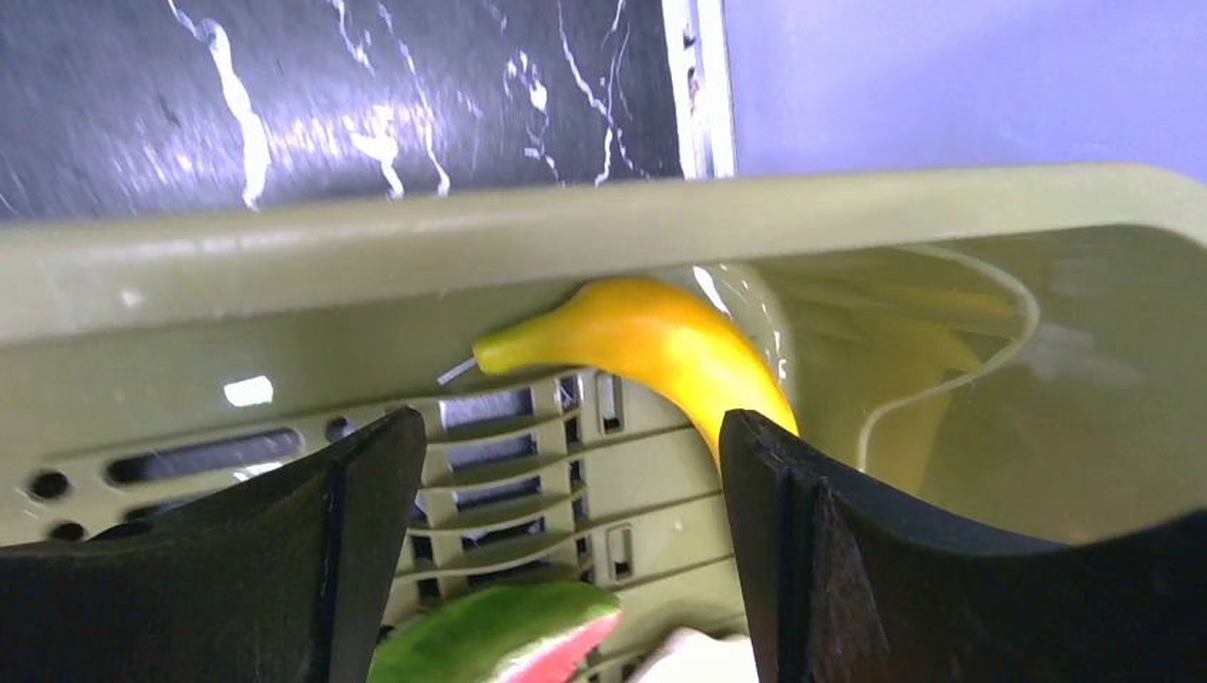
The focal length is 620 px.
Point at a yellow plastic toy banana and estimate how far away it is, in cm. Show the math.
Pixel: (635, 327)
Edge pixels: (541, 314), (791, 412)
Apparent span = sqrt((791 - 541)^2 + (412 - 314)^2) = 269 px
True span ≈ 9.1 cm
Depth = focal length * true span / apparent span = 620 * 9.1 / 269 = 21.0 cm
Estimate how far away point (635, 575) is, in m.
0.252
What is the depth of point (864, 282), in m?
0.187
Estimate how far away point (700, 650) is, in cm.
25.2
